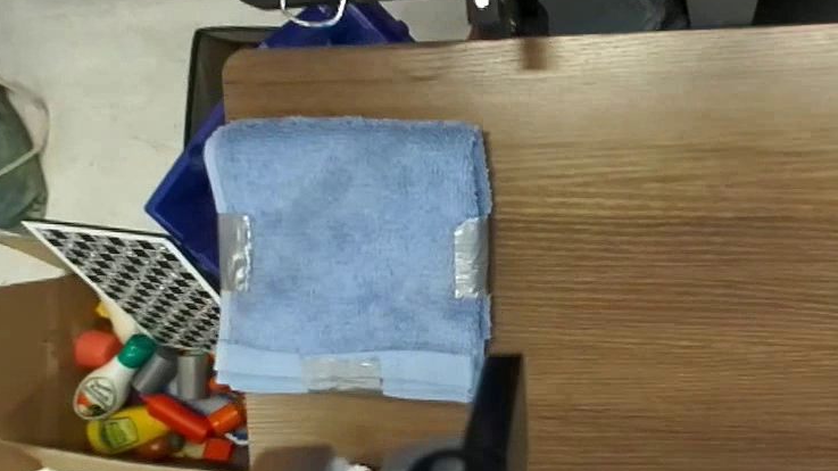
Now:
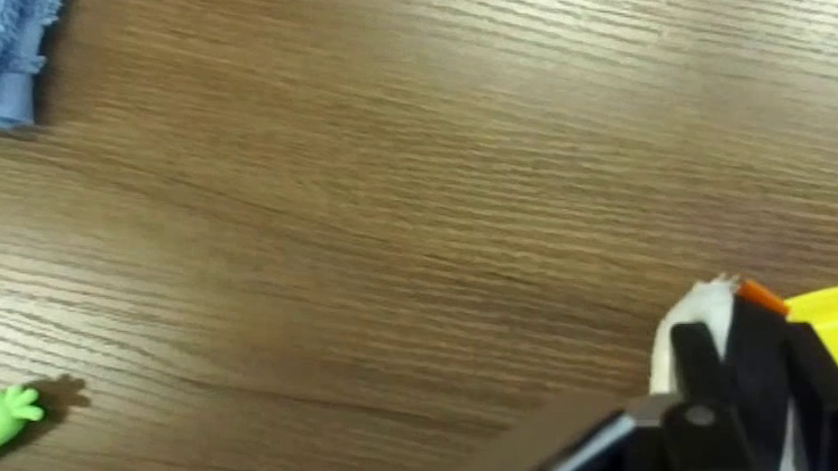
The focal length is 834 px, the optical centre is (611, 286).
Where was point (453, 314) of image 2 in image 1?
[749, 456]
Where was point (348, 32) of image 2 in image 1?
[664, 314]
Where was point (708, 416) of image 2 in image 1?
on the gripper
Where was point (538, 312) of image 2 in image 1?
[798, 446]
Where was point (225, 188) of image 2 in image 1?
[603, 408]
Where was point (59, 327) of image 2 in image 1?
out of view
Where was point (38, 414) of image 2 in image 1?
out of view
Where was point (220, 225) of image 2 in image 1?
[603, 430]
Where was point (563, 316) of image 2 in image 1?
[813, 447]
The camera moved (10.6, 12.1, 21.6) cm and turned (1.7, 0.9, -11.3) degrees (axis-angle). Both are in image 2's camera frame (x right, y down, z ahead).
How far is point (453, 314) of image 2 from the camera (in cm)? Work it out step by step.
In image 1: (749, 456)
Lens distortion: small
Without the rotation = (749, 456) rotated by (-1.7, -0.9, 11.3) degrees = (698, 504)
Parallax in x = 698 - 453 = 245 px
Pixels from centre = 698 - 611 = 87 px
Depth = (focal length * move right - pixels from centre * move ahead) / parallax = (834 * 10.6 - 87 * 21.6) / 245 = (8840.4 - 1879.2) / 245 = 6961.2 / 245 = 28.4 cm
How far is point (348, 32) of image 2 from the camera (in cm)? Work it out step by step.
In image 1: (664, 314)
Lens distortion: small
Without the rotation = (664, 314) rotated by (-1.7, -0.9, 11.3) degrees = (642, 347)
Parallax in y = 347 - 32 = 315 px
Pixels from centre = 347 - 286 = 61 px
Depth = (focal length * move down - pixels from centre * move ahead) / parallax = (834 * 12.1 - 61 * 21.6) / 315 = (10091.4 - 1317.6) / 315 = 8773.8 / 315 = 27.9 cm
